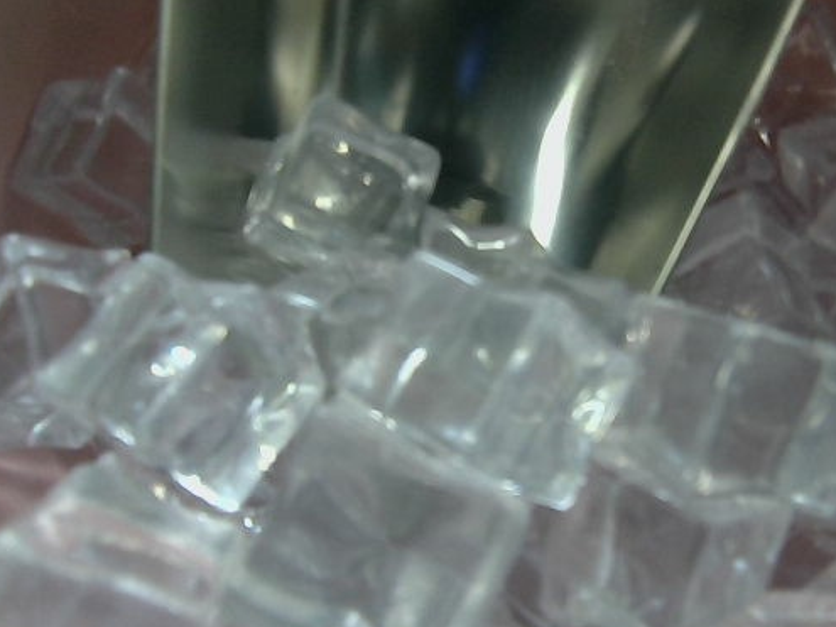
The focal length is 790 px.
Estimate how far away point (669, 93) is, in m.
0.102
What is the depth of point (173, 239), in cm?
10.3
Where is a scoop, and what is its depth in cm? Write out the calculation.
Pixel: (581, 63)
Edge pixels: (161, 103), (754, 103)
Apparent size = 754 - 161 = 593 px
Actual size ≈ 7.6 cm
Depth = focal length × actual size / apparent size = 790 × 7.6 / 593 = 10.1 cm
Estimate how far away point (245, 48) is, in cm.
9.8
